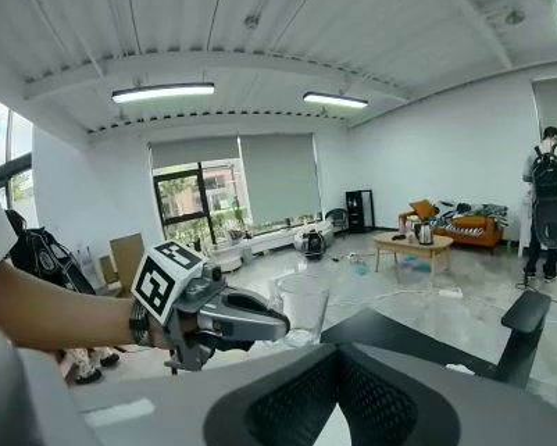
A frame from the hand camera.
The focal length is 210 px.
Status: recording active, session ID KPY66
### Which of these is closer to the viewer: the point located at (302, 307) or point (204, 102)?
The point located at (302, 307)

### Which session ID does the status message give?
KPY66

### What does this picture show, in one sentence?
A wide-angle view of a bright indoor room shows a hand-held gripper with a black-and-white marker next to a clear glass, with a sofa and a wooden table in the background.

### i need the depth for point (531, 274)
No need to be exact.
109 centimeters

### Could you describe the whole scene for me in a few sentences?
This is a spacious room with white walls, a ribbed white ceiling with two long lights, and large windows partly covered by blinds. In the foreground, someone's arm is beside a grey gripper carrying a black-and-white marker, close to a clear glass. Further back there are a wooden table, an orange sofa and a person standing at the right with a black backpack.

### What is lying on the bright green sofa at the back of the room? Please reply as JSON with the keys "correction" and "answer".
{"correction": "The sofa is orange, not green.", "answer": "An orange cushion and a black-and-white patterned fabric are on it."}

